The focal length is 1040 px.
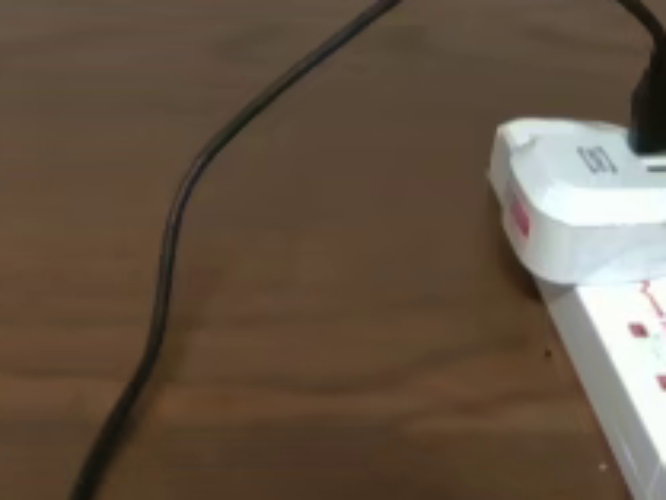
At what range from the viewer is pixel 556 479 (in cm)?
31.9

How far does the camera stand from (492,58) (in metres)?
0.53

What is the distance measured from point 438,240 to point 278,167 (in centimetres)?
7.7

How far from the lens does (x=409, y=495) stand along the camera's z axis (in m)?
0.31

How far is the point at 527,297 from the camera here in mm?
382

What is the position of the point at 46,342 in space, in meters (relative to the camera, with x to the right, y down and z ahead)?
(-0.097, 0.032, 0.346)

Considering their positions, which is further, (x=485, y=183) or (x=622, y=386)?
(x=485, y=183)

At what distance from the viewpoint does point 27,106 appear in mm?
466

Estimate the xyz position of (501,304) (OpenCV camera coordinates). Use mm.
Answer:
(57, 18, 380)

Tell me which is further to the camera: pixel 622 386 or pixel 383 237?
pixel 383 237

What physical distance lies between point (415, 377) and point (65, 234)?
0.14 m

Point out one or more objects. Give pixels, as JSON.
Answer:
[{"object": "cable", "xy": [167, 253]}]

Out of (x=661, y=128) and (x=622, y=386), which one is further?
(x=661, y=128)

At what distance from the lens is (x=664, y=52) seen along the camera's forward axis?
1.108 ft

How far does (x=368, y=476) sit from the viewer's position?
1.029ft

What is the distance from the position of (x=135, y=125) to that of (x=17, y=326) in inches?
5.43

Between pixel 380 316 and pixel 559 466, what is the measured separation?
0.253ft

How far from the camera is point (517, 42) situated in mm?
546
